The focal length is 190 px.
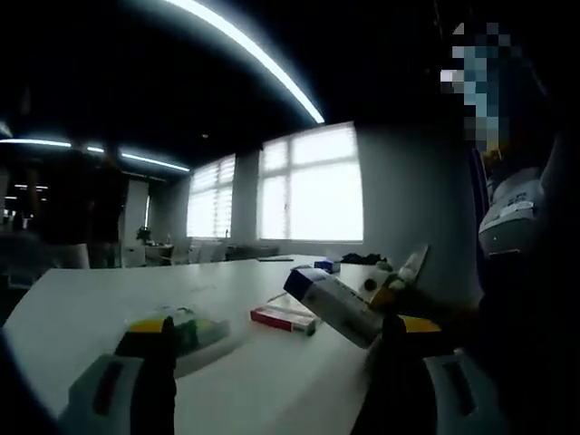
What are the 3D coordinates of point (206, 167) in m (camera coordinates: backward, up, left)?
(-4.499, 1.621, 2.123)

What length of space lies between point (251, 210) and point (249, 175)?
71.5 cm

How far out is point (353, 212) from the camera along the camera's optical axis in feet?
8.254

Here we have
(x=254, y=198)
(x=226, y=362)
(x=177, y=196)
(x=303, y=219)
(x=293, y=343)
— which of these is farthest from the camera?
(x=177, y=196)

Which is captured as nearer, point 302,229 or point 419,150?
point 419,150

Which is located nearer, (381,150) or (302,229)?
(381,150)

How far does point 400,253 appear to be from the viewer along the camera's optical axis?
2.120 m

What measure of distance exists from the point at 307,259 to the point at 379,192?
1.397m

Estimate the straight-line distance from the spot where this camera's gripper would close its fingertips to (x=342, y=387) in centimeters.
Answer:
17.5

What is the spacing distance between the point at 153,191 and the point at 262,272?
7.132 metres

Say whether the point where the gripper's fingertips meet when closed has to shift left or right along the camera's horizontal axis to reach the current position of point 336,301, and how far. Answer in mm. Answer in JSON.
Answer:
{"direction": "right", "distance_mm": 55}

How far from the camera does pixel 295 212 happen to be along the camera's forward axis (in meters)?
3.019

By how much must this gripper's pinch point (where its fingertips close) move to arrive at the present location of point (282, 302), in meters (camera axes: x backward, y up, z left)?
(-0.372, -0.148, 0.012)

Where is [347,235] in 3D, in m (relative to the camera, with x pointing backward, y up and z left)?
(-2.551, -0.080, -0.825)

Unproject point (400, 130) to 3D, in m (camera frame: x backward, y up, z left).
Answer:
(-2.113, 1.414, -1.602)

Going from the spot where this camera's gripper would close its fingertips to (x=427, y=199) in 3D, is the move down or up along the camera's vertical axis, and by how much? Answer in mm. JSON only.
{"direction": "up", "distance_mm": 425}

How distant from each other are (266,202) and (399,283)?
3.187 meters

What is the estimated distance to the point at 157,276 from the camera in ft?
2.399

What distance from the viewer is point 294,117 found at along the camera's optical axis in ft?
9.786

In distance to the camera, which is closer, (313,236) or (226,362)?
(226,362)

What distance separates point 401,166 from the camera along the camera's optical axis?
212.9 cm

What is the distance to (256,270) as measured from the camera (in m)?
1.130

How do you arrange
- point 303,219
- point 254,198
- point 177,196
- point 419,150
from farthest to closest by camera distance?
point 177,196 → point 254,198 → point 303,219 → point 419,150

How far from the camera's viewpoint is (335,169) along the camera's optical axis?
2682 millimetres

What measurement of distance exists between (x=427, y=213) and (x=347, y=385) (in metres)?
2.464

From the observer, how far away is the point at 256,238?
338.2 cm

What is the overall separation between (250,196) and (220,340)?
3.371 meters
